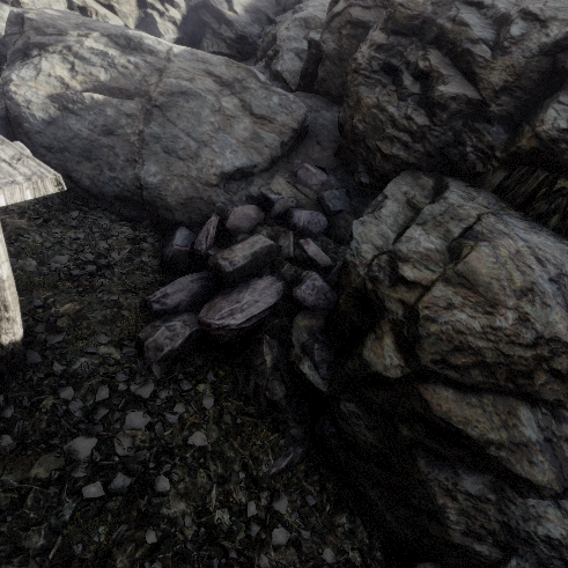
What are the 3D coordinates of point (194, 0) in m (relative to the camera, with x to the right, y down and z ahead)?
(-3.67, -11.63, 14.37)

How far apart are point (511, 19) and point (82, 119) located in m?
7.21

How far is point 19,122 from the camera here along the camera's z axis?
21.3 ft

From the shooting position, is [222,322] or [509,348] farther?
[222,322]

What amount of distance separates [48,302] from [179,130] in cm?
411

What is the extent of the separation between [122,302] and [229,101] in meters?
4.64

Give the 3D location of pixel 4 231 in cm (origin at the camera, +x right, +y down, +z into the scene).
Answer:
(-446, -83, 559)

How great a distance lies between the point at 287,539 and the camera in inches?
152

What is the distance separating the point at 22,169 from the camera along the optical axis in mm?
2648

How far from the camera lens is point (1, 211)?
5925mm

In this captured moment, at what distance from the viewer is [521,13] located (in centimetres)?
515

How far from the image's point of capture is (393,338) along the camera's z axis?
3876 millimetres

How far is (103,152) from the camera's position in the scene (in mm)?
6751

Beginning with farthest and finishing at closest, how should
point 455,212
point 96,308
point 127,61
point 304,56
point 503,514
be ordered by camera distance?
point 304,56
point 127,61
point 96,308
point 455,212
point 503,514

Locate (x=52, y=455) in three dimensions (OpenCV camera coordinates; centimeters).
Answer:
(-230, 169, 362)

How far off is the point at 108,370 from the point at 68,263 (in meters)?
2.13

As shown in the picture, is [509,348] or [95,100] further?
[95,100]

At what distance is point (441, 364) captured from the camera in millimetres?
3725

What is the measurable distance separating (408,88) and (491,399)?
4986mm

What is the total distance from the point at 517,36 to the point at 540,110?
1105 mm

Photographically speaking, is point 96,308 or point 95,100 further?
point 95,100

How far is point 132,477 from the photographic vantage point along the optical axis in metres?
3.68

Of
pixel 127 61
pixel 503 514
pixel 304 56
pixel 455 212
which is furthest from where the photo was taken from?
pixel 304 56
